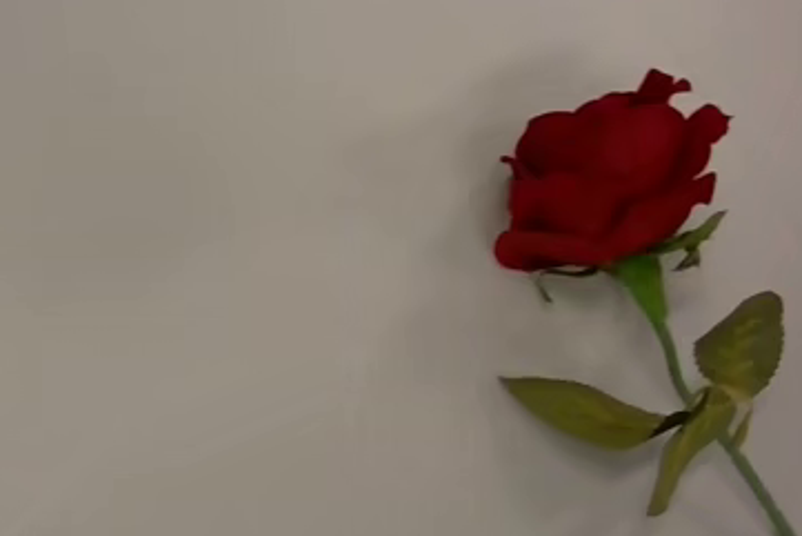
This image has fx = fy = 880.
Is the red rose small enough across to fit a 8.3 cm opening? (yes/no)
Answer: Yes
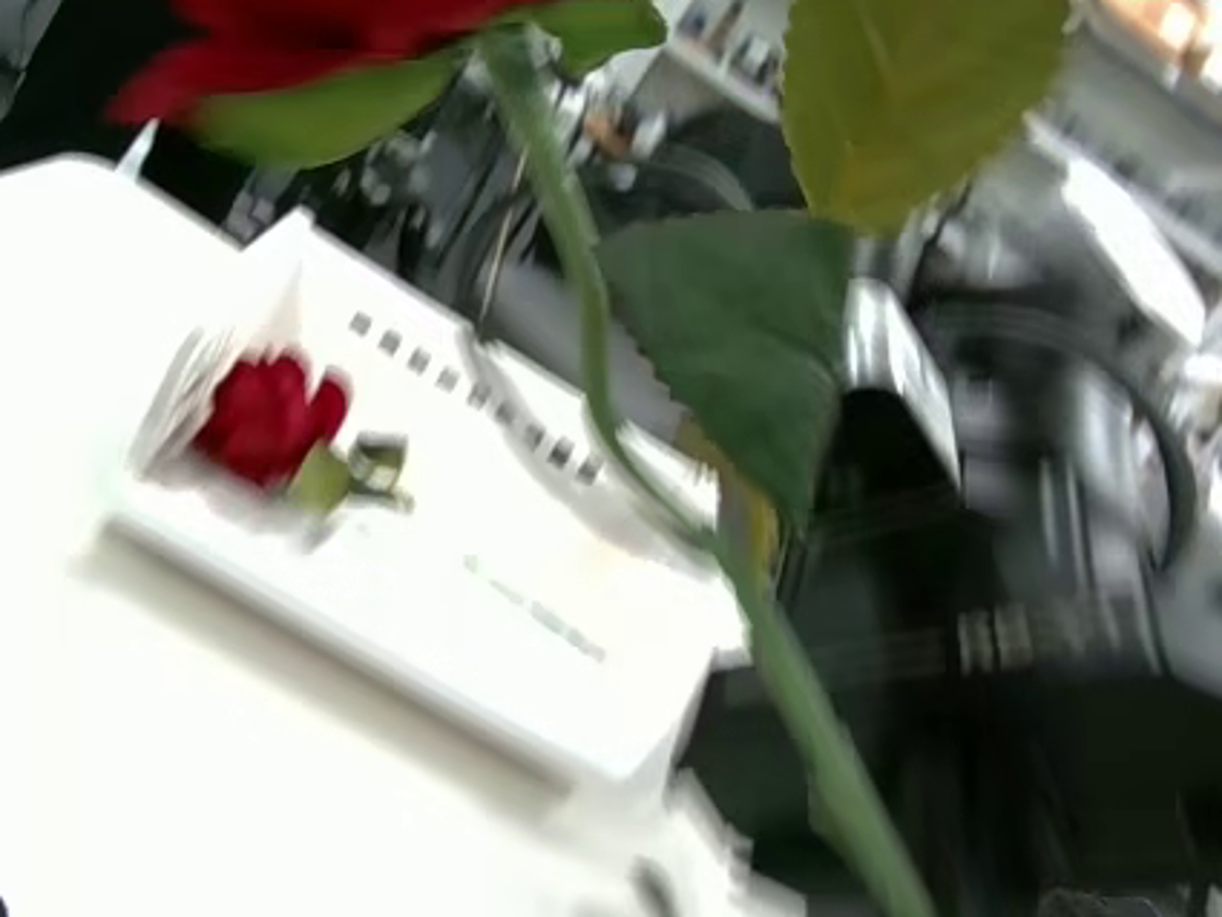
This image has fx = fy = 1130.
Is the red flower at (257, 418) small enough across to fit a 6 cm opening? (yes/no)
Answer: No
